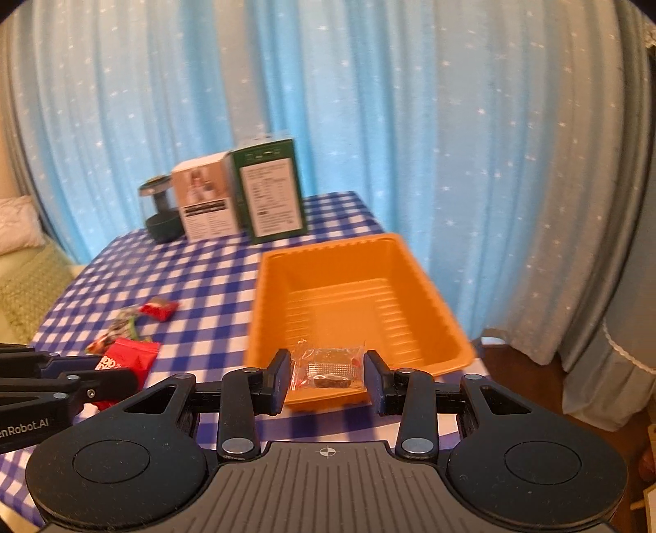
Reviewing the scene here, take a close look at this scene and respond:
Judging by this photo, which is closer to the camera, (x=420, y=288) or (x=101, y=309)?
(x=420, y=288)

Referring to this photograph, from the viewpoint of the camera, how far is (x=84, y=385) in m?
0.11

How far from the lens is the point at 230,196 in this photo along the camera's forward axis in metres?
0.65

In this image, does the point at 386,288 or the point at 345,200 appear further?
the point at 345,200

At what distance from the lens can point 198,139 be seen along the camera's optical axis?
2.799ft

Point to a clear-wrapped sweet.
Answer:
(328, 367)

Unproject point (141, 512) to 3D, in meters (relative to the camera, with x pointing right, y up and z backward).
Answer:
(-0.031, -0.038, -0.034)

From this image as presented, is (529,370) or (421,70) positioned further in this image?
(529,370)

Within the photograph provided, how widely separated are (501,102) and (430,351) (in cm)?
76.4

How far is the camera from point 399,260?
1.391 feet

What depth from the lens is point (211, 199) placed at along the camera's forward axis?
0.64 meters

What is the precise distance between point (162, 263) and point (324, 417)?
533mm

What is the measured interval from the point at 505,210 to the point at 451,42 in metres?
0.54

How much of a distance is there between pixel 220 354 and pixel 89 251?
1.35m

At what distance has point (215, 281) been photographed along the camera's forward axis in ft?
1.75

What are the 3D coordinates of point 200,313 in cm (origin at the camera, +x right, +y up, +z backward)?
(-20.2, -4.7, -46.3)

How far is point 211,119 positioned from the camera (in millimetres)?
850

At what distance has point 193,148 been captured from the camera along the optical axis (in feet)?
2.84
